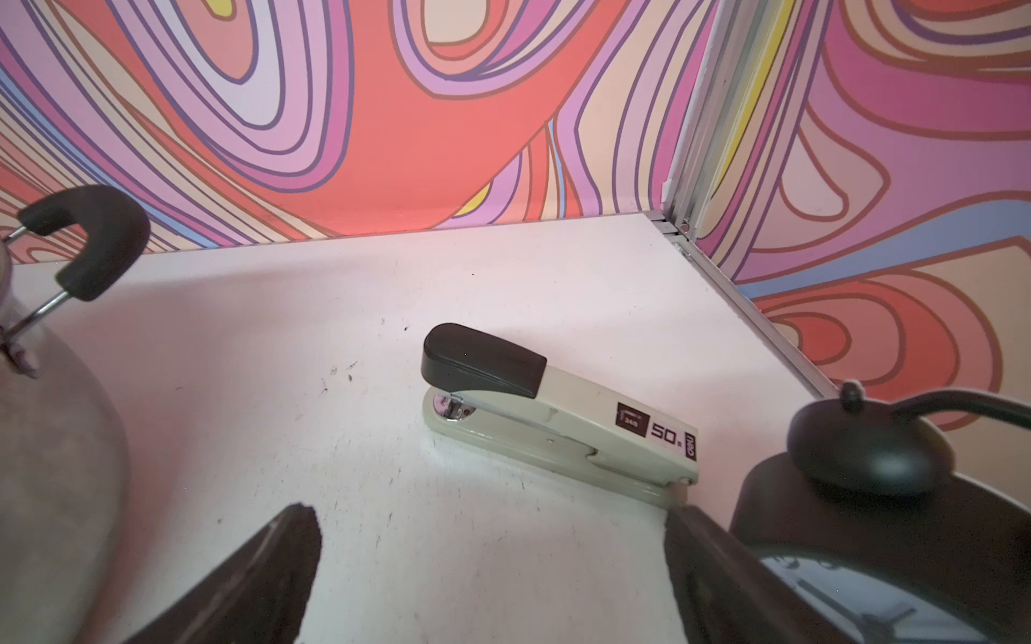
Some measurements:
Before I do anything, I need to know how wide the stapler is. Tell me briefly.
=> About 0.05 meters across.
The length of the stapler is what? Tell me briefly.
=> I make the stapler about 0.15 meters.
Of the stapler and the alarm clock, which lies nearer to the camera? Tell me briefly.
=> Should be the alarm clock.
